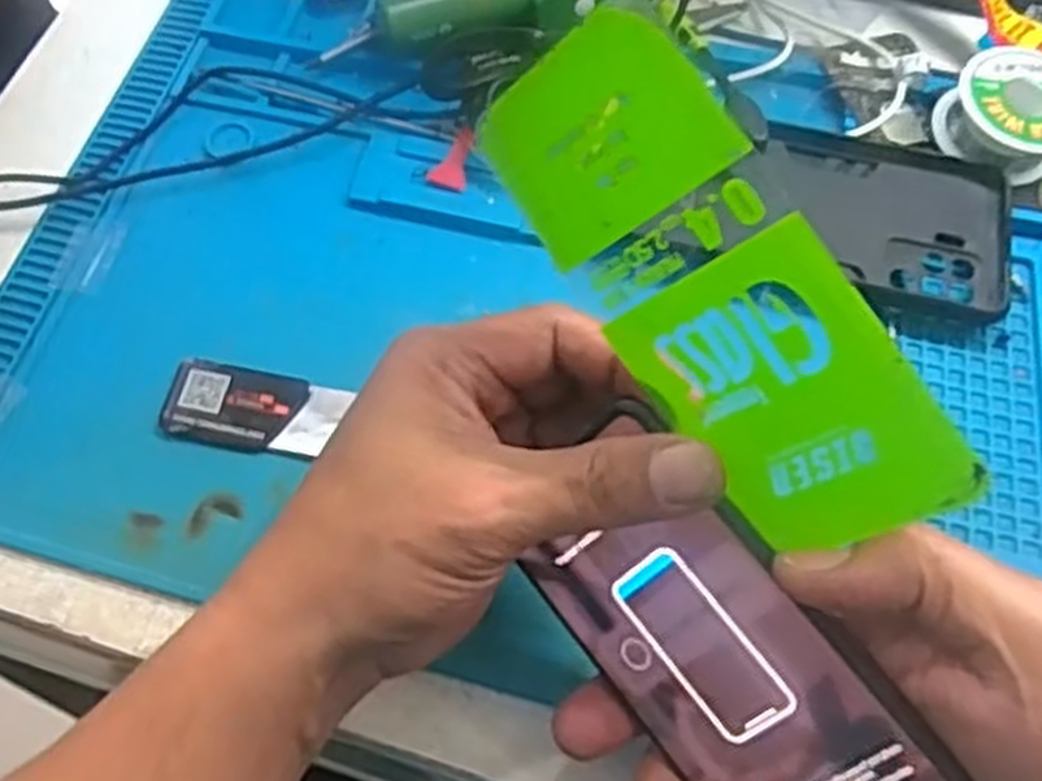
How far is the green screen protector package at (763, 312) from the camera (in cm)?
27.3
